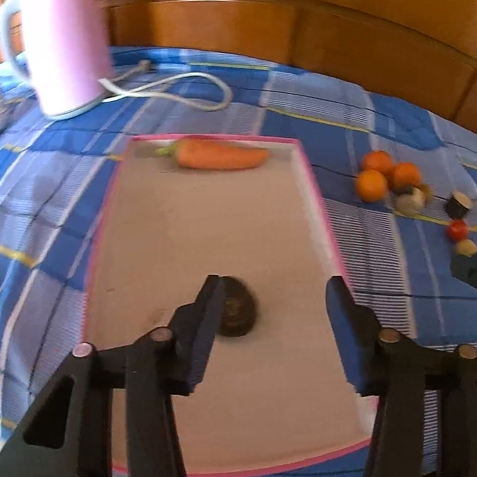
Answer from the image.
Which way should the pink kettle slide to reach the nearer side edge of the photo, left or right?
Left

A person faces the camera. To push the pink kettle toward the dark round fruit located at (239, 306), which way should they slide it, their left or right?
Left

